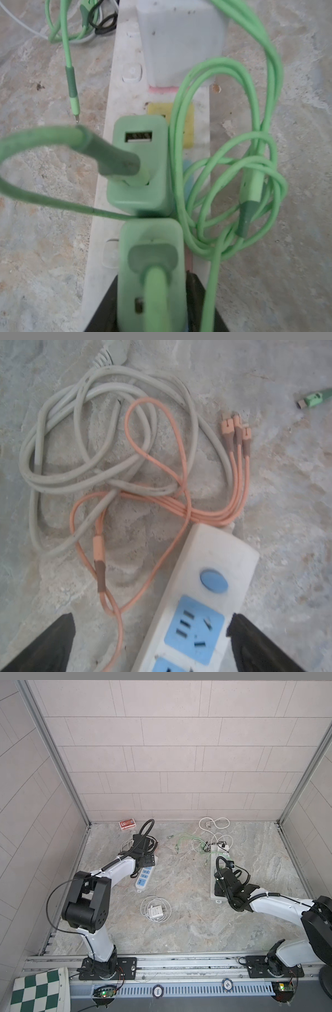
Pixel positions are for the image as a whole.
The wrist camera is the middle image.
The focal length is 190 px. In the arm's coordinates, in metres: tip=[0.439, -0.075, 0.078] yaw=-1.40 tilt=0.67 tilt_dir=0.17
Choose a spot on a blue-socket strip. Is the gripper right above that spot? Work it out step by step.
Blue-socket strip: pixel (219, 552)
Going straight down, the gripper lands at: (149, 595)
Offset right in the picture ~ 0.053 m
Offset up in the picture ~ 0.033 m
Picture right, in the arm's axes = (cos(yaw), sin(yaw)) = (cos(-1.40), sin(-1.40)) = (0.170, -0.985)
Picture up, in the arm's axes = (-sin(yaw), cos(yaw)) = (0.985, 0.170)
Move = offset right * picture right + offset up * picture up = 0.053 * (0.170, -0.985) + 0.033 * (0.985, 0.170) = (0.042, -0.047) m
Target = tip + move = (0.439, -0.075) + (0.042, -0.047) = (0.481, -0.122) m
Distance to move = sqrt(0.042**2 + (-0.047)**2) = 0.063 m
Lined up (within 0.02 m)? 0.063 >= 0.02, so no
